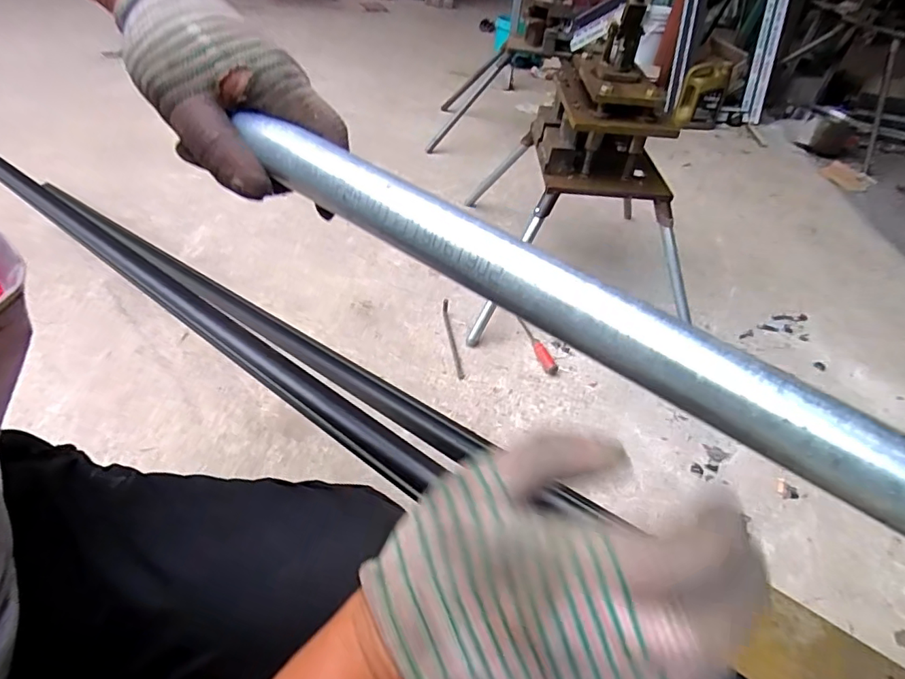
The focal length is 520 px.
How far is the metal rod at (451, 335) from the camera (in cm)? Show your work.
Endpoints: (443, 299), (461, 380)
True size ~ 18.5 cm
Apparent size = sqrt((461 - 443)**2 + (380 - 299)**2) = 83 px
Depth = focal length * true size / apparent size = 520 * 18.5 / 83 = 115.9 cm
